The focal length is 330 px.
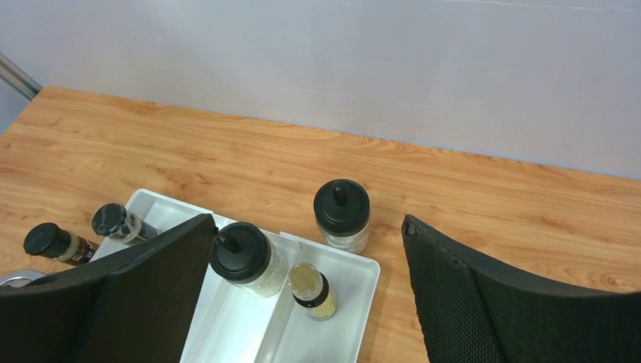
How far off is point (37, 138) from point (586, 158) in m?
0.92

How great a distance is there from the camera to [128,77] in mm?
571

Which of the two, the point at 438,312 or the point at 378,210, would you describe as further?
the point at 378,210

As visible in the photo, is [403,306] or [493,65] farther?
[403,306]

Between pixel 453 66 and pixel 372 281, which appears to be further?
pixel 372 281

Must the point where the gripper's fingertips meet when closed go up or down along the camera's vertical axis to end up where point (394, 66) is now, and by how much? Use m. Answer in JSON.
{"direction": "up", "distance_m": 0.156}

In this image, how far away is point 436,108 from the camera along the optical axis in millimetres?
433

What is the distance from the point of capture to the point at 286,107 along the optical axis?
1.715 ft

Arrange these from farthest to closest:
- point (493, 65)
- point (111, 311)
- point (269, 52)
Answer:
point (269, 52), point (493, 65), point (111, 311)

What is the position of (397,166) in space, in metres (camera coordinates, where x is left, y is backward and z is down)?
(-0.121, -0.494, -0.019)

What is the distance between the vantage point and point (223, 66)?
48.0 cm

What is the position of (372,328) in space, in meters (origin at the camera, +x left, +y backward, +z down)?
(-0.066, -0.392, 0.181)

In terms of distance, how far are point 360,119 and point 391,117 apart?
4.8cm

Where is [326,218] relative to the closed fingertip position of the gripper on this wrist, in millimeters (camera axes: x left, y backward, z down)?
(-15, -204, 23)

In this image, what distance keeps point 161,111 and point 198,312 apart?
38.0 centimetres

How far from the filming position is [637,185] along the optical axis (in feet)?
1.43

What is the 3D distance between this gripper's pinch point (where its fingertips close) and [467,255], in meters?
0.07

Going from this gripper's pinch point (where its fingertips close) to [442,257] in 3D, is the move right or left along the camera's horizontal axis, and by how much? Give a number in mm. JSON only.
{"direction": "right", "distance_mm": 44}

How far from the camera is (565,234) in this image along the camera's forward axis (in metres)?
0.42

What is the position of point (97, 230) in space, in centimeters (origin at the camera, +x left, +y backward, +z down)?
(25.7, -37.5, 5.9)

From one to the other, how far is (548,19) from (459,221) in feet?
0.83

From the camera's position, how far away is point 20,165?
0.58 m

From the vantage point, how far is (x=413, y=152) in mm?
503

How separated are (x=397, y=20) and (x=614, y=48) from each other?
20.2 centimetres

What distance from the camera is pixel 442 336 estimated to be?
0.320 ft

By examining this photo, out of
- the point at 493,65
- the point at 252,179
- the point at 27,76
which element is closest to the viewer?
the point at 493,65

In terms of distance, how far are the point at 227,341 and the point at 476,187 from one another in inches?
15.53
